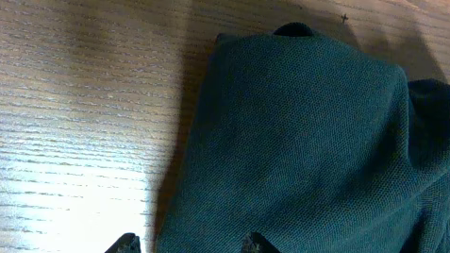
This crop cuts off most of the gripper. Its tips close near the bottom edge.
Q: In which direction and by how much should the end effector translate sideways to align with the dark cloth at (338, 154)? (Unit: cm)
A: It comes to 6.7 cm to the right.
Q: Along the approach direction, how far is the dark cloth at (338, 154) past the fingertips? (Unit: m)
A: 0.052 m forward.
